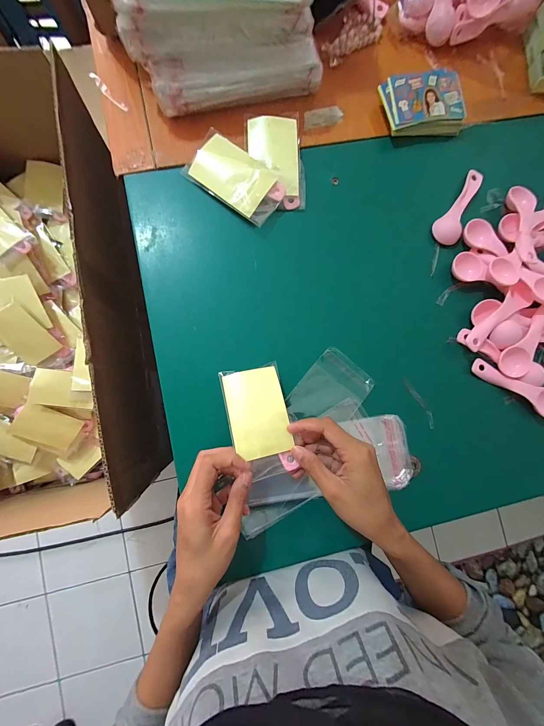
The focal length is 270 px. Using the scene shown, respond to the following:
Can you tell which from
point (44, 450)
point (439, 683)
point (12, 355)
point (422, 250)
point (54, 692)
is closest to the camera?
point (439, 683)

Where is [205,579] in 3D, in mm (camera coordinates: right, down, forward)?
(-56, 182, 226)

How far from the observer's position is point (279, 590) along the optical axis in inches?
10.48

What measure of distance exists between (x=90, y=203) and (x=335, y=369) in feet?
1.33

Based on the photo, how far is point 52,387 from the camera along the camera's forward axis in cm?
46.6

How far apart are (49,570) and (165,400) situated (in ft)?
3.96

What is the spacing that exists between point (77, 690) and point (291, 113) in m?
1.72

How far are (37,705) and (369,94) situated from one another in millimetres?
1855

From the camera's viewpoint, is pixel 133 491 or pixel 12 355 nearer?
pixel 133 491

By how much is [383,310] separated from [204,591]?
0.36m

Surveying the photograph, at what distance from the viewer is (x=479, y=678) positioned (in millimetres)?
181

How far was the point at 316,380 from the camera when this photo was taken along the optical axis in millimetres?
316

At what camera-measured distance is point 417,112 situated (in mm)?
334

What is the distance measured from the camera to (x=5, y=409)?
477 mm

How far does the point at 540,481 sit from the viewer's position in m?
0.34

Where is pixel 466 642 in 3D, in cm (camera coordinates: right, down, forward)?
(15.5, 22.3, 21.6)

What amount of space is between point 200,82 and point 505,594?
170.5cm

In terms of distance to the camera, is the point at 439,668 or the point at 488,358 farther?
the point at 488,358

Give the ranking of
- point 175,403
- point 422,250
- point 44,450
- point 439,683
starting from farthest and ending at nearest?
point 44,450 > point 422,250 > point 175,403 > point 439,683

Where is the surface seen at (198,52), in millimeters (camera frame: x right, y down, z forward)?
(-79, -333, 290)

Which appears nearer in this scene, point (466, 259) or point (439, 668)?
point (439, 668)

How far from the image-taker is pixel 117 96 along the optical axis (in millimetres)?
331

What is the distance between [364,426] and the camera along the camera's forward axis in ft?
1.02
